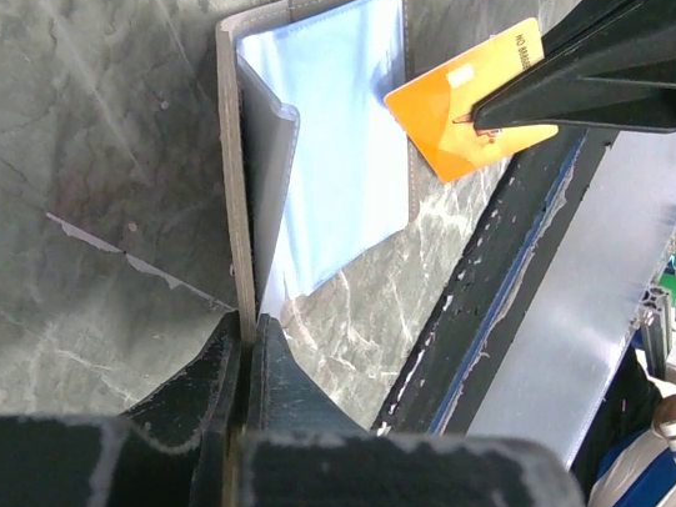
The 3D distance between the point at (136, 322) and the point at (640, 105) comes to 20 centimetres.
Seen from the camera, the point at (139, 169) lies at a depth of 15 centimetres.
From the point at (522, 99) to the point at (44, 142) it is 16 centimetres.
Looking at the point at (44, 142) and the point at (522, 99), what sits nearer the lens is the point at (44, 142).
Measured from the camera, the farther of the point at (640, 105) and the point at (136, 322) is the point at (640, 105).
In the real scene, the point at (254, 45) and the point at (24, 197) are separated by 8 centimetres, point to point.
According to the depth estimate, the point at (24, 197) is 13 centimetres from the camera.
